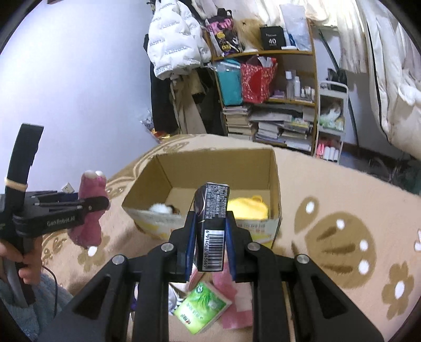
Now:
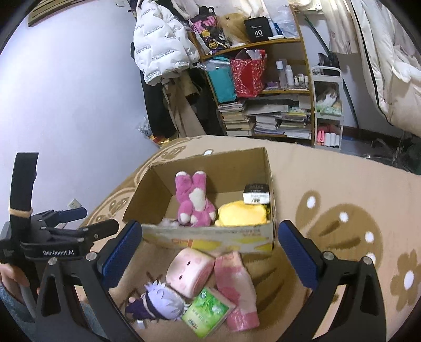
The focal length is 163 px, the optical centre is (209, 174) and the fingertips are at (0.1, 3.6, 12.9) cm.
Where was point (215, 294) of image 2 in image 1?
[212, 289]
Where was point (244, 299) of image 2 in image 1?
[241, 296]
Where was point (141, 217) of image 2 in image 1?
[140, 205]
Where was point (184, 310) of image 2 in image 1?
[176, 305]
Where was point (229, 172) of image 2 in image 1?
[234, 169]
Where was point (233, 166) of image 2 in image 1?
[239, 163]
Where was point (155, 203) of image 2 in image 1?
[155, 193]
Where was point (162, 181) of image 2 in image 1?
[164, 171]
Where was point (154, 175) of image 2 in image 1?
[156, 165]
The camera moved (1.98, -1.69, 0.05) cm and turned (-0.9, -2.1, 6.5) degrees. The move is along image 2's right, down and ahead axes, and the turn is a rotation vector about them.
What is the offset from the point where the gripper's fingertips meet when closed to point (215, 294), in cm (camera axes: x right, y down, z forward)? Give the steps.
Same point in image 1: (212, 289)
Lens distortion: too large to triangulate
Depth by eye ≈ 18.4 cm
Right of the camera ≈ 0.8 cm
Down from the camera ≈ 17.0 cm
From the fingertips = (right, down, depth) - fingertips = (0.8, 17.0, 18.4) - (0.1, 3.6, 12.9) = (0.7, 13.4, 5.5) cm
Is that point where the fingertips would close? no
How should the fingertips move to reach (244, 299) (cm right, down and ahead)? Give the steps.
Same point in image 1: (241, 296)
Lens distortion: too large to triangulate
Depth by eye ≈ 18.0 cm
Right of the camera ≈ 5.0 cm
Down from the camera ≈ 18.0 cm
From the fingertips = (right, down, depth) - fingertips = (5.0, 18.0, 18.0) - (0.1, 3.6, 12.9) = (4.9, 14.4, 5.1) cm
Is that point where the fingertips would close? no
